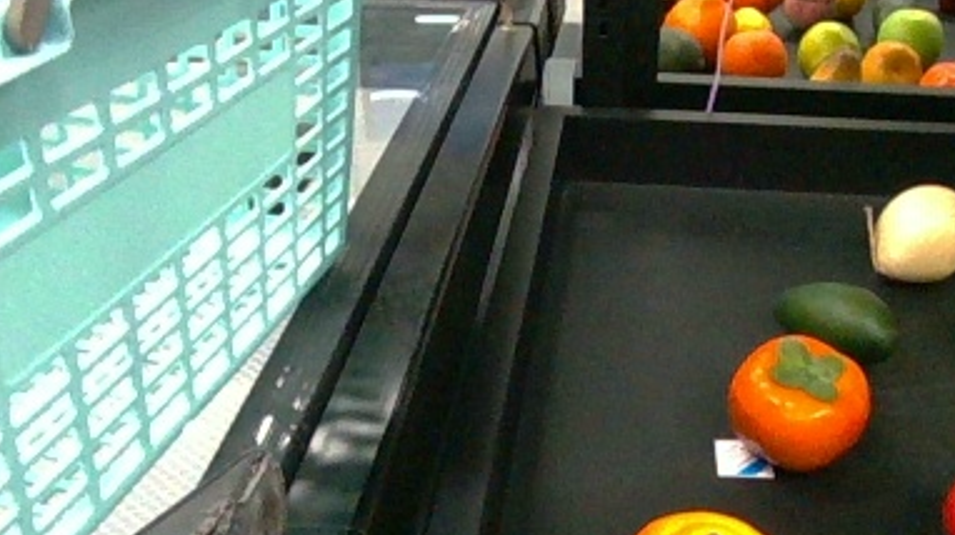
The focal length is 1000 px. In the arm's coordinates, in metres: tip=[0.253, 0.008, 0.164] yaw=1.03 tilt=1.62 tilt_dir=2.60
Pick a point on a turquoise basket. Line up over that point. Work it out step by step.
Turquoise basket: pixel (43, 248)
Spot straight below the gripper: below the picture
Error right in the picture ≈ -0.165 m
Error up in the picture ≈ 0.180 m
Picture right, in the arm's axes = (cos(yaw), sin(yaw)) = (cos(1.03), sin(1.03)) = (0.515, 0.857)
Picture up, in the arm's axes = (-sin(yaw), cos(yaw)) = (-0.857, 0.515)
Move = error right · picture right + error up · picture up = -0.165 · (0.515, 0.857) + 0.180 · (-0.857, 0.515) = (-0.239, -0.049) m
Target = tip + move = (0.253, 0.008) + (-0.239, -0.049) = (0.014, -0.041) m
Length of the move = √((-0.239)² + (-0.049)²) = 0.244 m
Already lined up (within 0.02 m)? 0.244 ≥ 0.02, so no
